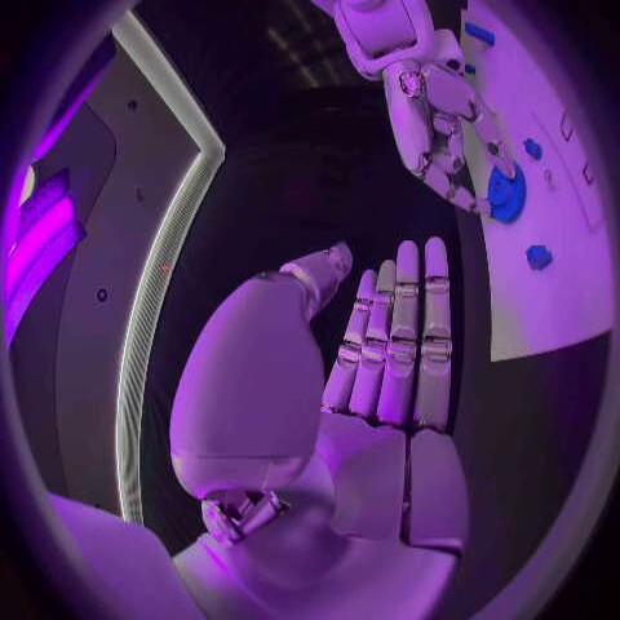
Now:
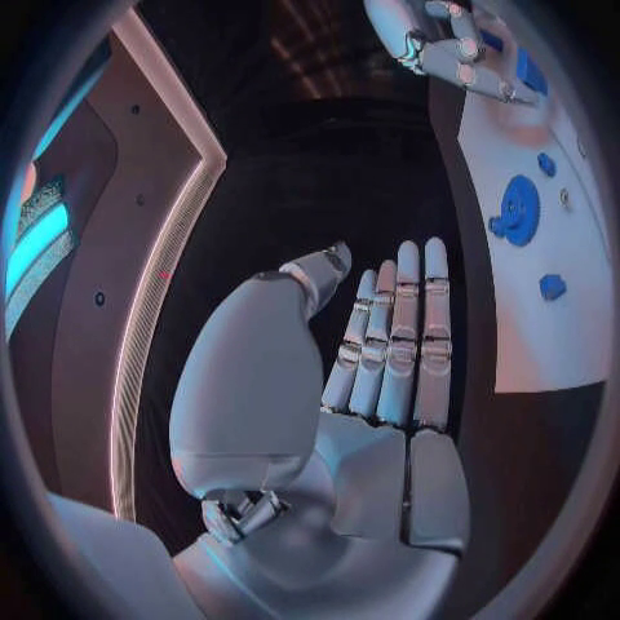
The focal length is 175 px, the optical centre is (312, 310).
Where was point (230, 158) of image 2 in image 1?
[229, 149]
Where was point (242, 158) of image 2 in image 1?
[240, 149]
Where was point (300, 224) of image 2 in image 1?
[300, 214]
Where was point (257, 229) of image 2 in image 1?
[258, 220]
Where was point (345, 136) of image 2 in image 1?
[344, 126]
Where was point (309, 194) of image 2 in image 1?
[309, 184]
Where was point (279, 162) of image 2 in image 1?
[278, 153]
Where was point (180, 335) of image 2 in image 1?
[182, 328]
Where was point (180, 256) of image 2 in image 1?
[180, 250]
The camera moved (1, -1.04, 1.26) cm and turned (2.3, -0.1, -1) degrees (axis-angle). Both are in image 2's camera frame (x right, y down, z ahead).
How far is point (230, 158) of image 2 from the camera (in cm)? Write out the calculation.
In image 1: (229, 149)
Lens distortion: too large to triangulate
Depth: about 142.0 cm
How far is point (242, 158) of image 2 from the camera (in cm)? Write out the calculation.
In image 1: (240, 149)
Lens distortion: too large to triangulate
Depth: about 132.3 cm
